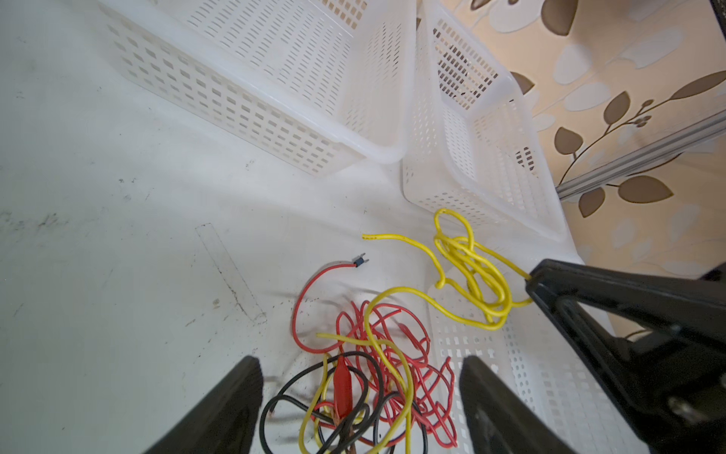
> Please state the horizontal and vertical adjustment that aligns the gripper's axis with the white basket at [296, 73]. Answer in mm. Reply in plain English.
The alignment correction needed for the white basket at [296, 73] in gripper coordinates is 79 mm to the left and 107 mm up.
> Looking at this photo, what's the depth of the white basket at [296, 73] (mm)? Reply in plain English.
The white basket at [296, 73] is at a depth of 318 mm.
